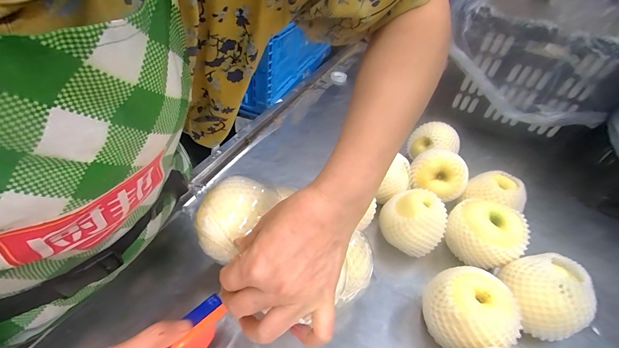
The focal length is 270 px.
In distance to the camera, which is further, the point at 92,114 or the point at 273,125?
the point at 273,125

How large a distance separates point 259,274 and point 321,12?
202 mm

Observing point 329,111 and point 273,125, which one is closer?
point 273,125

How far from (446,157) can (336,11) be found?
36.5cm

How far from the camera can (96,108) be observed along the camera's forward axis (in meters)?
0.16

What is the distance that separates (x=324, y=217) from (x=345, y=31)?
160 millimetres

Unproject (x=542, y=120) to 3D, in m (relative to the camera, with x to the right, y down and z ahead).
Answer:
(0.517, -0.119, 0.602)

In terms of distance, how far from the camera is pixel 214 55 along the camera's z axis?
24.8 cm

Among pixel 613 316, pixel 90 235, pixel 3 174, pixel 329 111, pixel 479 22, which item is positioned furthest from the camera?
pixel 329 111

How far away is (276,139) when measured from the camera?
2.073ft

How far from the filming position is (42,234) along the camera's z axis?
178mm

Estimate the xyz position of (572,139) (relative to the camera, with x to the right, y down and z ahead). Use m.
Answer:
(0.595, -0.078, 0.615)

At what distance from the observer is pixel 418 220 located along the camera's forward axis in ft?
1.29

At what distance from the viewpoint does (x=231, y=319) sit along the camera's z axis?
1.091ft

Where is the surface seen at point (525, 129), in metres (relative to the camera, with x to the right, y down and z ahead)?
(0.521, -0.108, 0.655)

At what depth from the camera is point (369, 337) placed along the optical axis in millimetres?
338

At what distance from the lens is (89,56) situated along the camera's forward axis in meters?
0.14

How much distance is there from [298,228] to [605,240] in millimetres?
635

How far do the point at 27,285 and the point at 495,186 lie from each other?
0.60 meters

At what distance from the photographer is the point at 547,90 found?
23.92 inches

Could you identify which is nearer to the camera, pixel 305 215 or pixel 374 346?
pixel 305 215

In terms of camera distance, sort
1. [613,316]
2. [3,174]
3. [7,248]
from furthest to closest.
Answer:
[613,316] > [7,248] > [3,174]

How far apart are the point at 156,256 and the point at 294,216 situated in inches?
12.82
